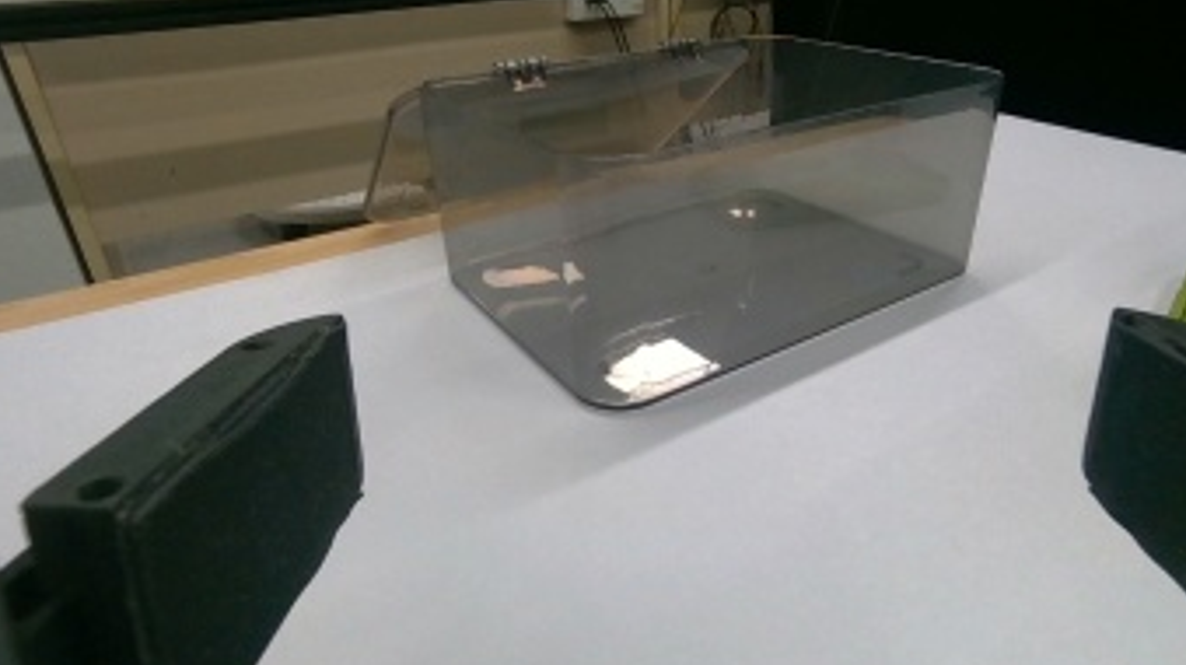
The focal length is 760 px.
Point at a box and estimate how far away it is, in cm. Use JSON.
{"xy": [704, 197], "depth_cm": 26.4}
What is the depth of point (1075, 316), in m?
0.34
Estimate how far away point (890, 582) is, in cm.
20.9
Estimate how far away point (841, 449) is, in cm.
26.3
